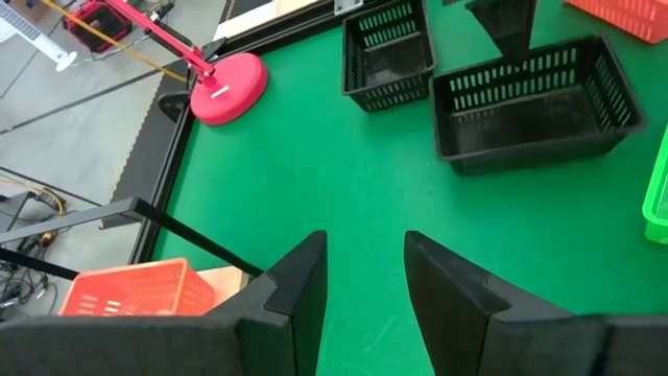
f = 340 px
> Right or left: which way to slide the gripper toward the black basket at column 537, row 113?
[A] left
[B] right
B
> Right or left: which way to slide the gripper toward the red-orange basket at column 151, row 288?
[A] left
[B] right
A
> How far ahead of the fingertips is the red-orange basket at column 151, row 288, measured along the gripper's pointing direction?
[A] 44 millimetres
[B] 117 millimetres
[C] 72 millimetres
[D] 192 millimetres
D
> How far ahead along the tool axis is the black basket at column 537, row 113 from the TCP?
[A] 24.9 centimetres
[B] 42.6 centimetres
A
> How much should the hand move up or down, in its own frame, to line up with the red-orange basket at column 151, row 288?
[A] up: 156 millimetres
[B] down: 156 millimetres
B
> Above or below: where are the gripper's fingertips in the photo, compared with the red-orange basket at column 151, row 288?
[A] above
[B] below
A
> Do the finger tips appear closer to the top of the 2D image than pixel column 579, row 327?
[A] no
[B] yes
B
